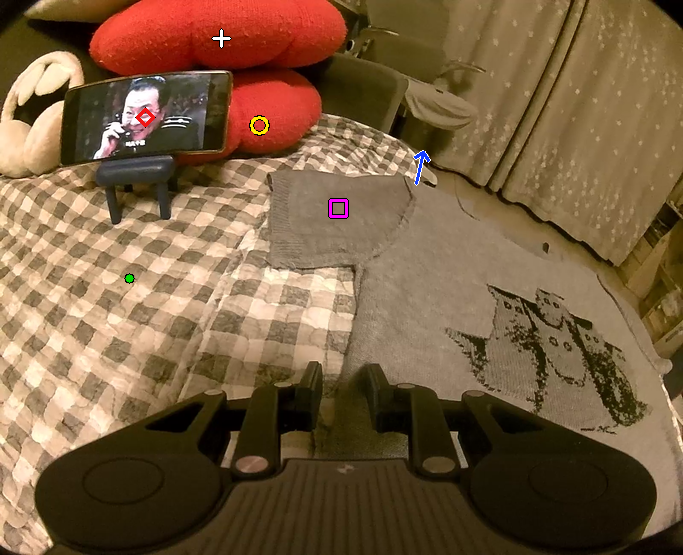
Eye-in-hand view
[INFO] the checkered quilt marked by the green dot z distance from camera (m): 0.200
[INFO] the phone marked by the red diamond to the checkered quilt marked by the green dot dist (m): 0.139
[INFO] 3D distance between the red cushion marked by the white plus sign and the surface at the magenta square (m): 0.227
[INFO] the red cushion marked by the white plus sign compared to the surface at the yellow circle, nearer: red cushion marked by the white plus sign
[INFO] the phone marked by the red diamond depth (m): 0.200
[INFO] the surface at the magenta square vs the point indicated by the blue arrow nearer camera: surface at the magenta square
